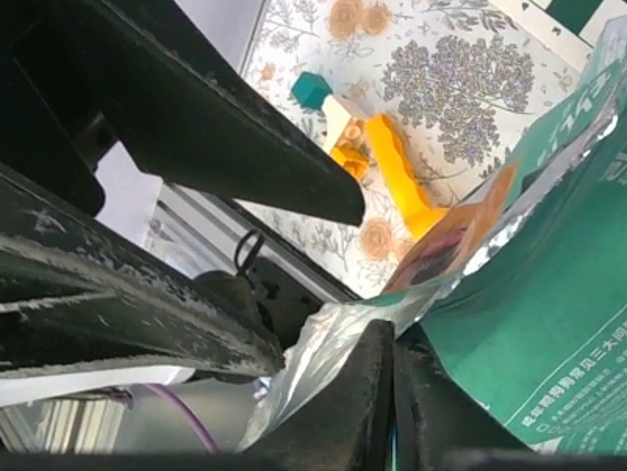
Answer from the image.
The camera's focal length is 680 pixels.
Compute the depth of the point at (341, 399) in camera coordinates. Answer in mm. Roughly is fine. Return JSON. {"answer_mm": 97}
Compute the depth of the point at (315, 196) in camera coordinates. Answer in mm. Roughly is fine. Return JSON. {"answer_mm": 169}
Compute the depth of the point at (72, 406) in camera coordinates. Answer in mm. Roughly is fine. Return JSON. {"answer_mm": 968}
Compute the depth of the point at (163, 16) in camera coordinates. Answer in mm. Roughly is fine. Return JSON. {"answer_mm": 160}
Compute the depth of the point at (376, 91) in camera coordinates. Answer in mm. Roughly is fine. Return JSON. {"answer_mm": 623}
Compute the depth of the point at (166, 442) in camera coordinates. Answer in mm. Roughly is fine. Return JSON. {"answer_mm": 837}
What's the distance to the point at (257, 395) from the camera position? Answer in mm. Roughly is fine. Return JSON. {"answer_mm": 707}
